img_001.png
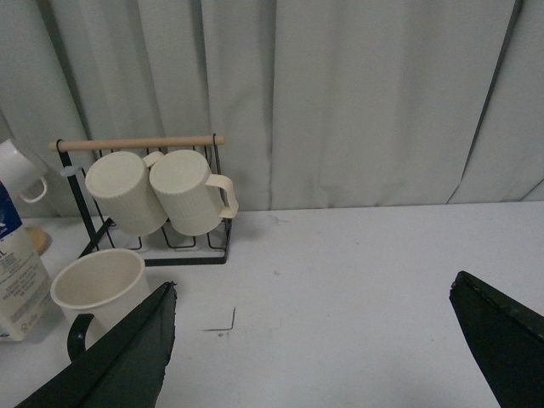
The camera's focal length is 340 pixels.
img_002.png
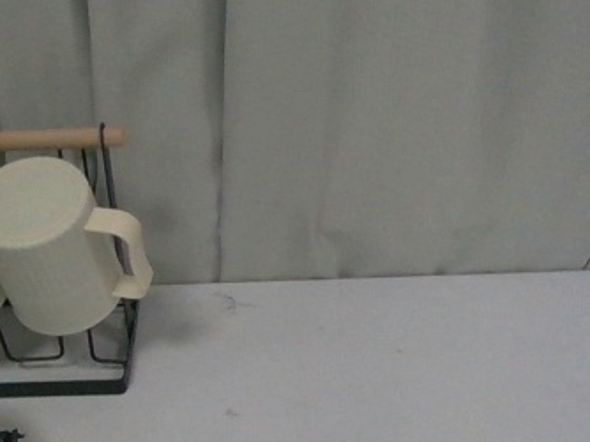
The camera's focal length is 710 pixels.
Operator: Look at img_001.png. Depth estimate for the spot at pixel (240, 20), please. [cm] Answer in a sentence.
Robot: The depth of the spot at pixel (240, 20) is 43.4 centimeters.
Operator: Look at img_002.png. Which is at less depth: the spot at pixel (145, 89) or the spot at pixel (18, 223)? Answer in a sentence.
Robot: For the spot at pixel (145, 89) versus the spot at pixel (18, 223), closer to the camera is the spot at pixel (18, 223).
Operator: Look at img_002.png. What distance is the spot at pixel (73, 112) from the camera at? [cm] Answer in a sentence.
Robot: The camera is separated from the spot at pixel (73, 112) by 51.3 centimeters.
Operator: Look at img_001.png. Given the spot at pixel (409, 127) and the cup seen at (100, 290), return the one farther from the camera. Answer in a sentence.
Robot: Between the cup seen at (100, 290) and the spot at pixel (409, 127), the one that lies farther from the camera is the spot at pixel (409, 127).
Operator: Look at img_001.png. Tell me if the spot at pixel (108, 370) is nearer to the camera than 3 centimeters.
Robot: Nope
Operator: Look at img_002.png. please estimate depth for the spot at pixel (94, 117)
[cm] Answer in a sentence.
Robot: Relative to the camera, the spot at pixel (94, 117) sits at a depth of 51.1 centimeters.
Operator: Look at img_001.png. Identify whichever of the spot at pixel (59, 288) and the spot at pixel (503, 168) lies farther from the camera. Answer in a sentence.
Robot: Between the spot at pixel (59, 288) and the spot at pixel (503, 168), the greater distance from the camera belongs to the spot at pixel (503, 168).
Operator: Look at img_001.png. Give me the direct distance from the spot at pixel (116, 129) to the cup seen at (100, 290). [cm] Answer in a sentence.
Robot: A string stretched from the spot at pixel (116, 129) to the cup seen at (100, 290) would measure 24.3 centimeters.
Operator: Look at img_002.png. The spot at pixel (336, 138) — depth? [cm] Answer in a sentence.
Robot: From the lens, the spot at pixel (336, 138) is about 55.4 centimeters away.
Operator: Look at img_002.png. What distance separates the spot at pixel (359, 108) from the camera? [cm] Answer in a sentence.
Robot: The distance between the lens and the spot at pixel (359, 108) is 54.2 centimeters.
